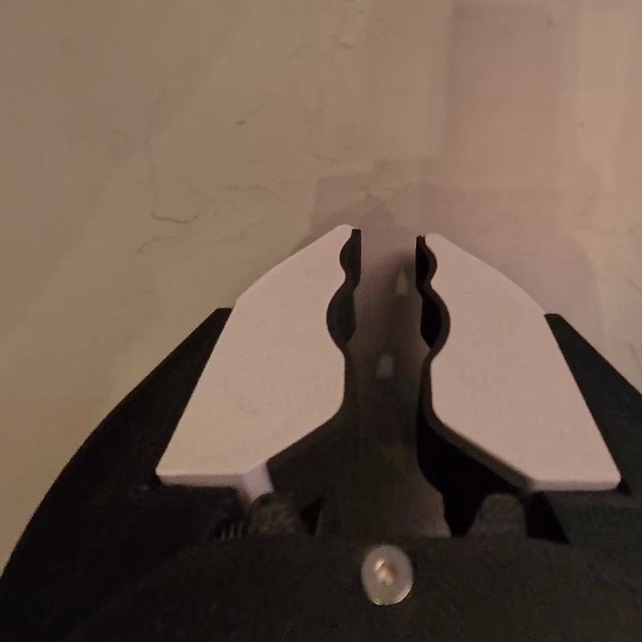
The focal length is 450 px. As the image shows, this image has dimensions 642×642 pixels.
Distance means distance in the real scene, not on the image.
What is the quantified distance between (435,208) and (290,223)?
0.169 feet

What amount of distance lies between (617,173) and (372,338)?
0.108 m

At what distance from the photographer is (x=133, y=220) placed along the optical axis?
6.32 inches

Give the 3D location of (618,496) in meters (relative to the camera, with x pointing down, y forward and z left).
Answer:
(0.024, 0.060, -0.042)

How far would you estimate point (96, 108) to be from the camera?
166 mm

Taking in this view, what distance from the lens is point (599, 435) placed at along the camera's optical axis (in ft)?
0.221

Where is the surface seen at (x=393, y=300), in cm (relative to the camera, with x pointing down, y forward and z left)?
(-0.8, 14.8, -2.5)

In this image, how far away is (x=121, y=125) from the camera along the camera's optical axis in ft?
0.540

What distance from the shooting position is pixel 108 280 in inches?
6.26

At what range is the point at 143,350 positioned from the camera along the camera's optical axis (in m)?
0.155

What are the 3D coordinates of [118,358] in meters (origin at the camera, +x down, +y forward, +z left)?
(0.010, 0.156, 0.062)

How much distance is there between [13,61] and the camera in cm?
17.1

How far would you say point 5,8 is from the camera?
0.174m

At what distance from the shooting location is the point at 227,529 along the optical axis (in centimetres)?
6.8
